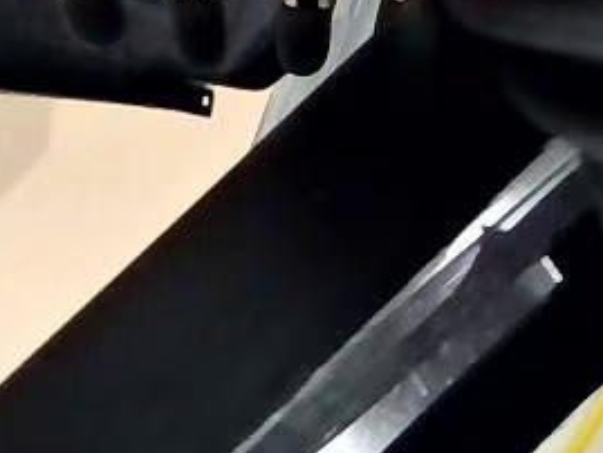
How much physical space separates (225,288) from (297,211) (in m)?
0.018

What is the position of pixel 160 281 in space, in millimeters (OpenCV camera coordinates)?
(-25, 10, 123)

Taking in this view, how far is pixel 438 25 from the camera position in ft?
0.397

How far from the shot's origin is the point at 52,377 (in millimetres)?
124

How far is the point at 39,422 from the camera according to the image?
12.1 centimetres

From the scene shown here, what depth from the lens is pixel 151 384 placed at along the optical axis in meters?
0.117

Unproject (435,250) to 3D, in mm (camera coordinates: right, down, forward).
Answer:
(21, 4, 108)

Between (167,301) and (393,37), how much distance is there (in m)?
0.061

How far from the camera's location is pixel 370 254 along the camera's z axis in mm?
112

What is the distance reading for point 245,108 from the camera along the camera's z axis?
471 millimetres

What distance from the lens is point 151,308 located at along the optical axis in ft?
0.399

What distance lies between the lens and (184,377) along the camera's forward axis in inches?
4.52

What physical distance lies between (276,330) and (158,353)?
2.2cm

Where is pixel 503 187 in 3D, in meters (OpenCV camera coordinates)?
(0.031, -0.006, 0.108)

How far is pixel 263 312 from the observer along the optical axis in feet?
0.375
